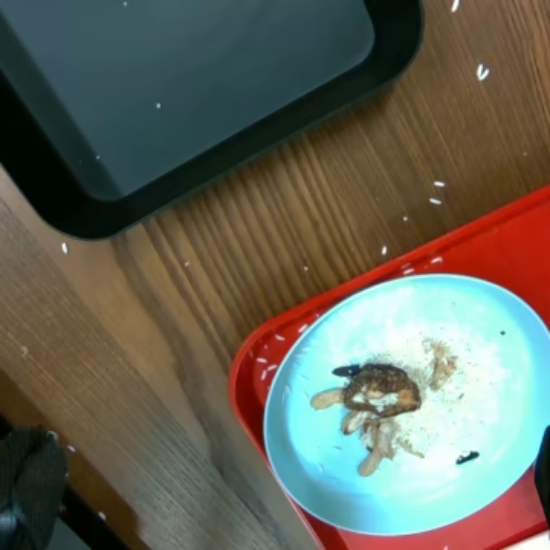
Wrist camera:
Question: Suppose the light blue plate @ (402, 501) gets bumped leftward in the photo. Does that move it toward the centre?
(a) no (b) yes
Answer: b

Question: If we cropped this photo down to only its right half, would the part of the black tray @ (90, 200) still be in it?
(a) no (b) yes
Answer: a

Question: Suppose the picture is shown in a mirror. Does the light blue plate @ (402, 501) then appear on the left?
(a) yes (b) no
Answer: a

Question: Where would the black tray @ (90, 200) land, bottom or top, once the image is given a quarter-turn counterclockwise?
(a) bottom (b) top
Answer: a

